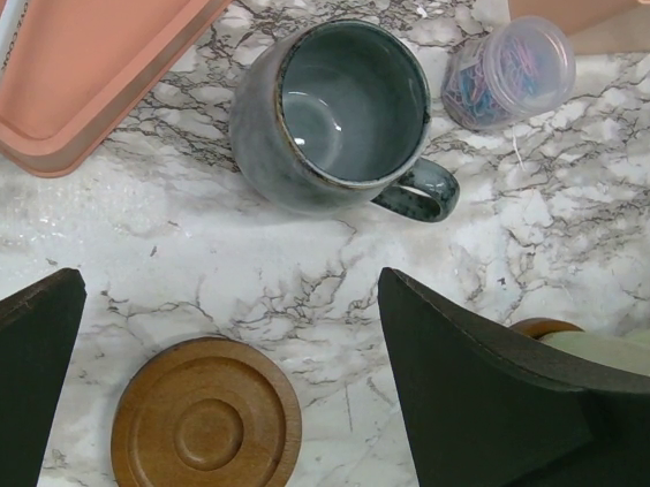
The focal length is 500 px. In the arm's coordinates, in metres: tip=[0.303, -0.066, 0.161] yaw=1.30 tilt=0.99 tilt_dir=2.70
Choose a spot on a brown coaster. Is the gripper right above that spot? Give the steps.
Brown coaster: pixel (206, 423)
Spot straight below the gripper: (176, 272)
Error right in the picture ≈ 0.018 m
Error up in the picture ≈ -0.086 m
Picture right, in the arm's axes = (cos(yaw), sin(yaw)) = (cos(1.30), sin(1.30)) = (0.267, 0.964)
Picture up, in the arm's axes = (-sin(yaw), cos(yaw)) = (-0.964, 0.267)
Move = error right · picture right + error up · picture up = 0.018 · (0.267, 0.964) + (-0.086) · (-0.964, 0.267) = (0.088, -0.006) m
New position = tip + move = (0.303, -0.066) + (0.088, -0.006) = (0.391, -0.072) m
Distance to move = √(0.088² + (-0.006)²) = 0.088 m
Lined up (within 0.02 m)? 0.088 ≥ 0.02, so no
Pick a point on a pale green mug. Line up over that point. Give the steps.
Pale green mug: pixel (641, 354)
Spot straight below the gripper: (176, 272)
Error right in the picture ≈ 0.234 m
Error up in the picture ≈ -0.043 m
Picture right, in the arm's axes = (cos(yaw), sin(yaw)) = (cos(1.30), sin(1.30)) = (0.267, 0.964)
Picture up, in the arm's axes = (-sin(yaw), cos(yaw)) = (-0.964, 0.267)
Move = error right · picture right + error up · picture up = 0.234 · (0.267, 0.964) + (-0.043) · (-0.964, 0.267) = (0.104, 0.214) m
New position = tip + move = (0.303, -0.066) + (0.104, 0.214) = (0.407, 0.148) m
Distance to move = √(0.104² + 0.214²) = 0.238 m
Already lined up (within 0.02 m)? 0.238 ≥ 0.02, so no
